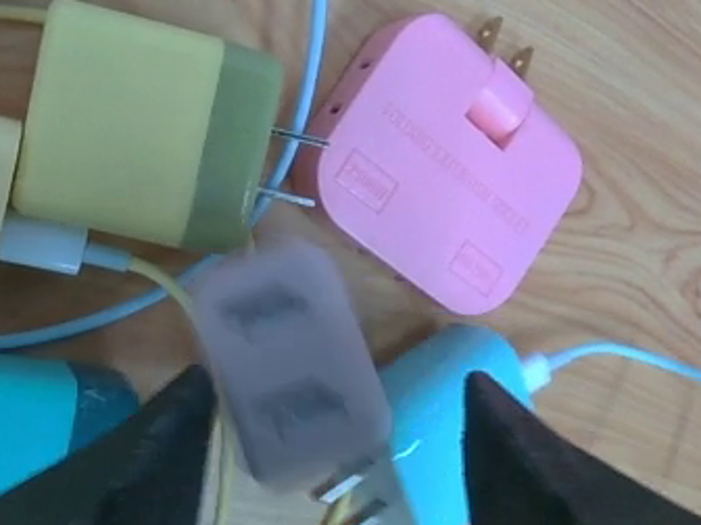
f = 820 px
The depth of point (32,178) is 14.5 centimeters.
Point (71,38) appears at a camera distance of 14.4 centimeters.
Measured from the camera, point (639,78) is 24.2 centimeters away.
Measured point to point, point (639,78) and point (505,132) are 6.8 centimeters apart.
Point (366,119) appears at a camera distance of 18.2 centimeters.
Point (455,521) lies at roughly 19.3 centimeters from the camera.
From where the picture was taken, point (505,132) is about 19.8 centimeters away.
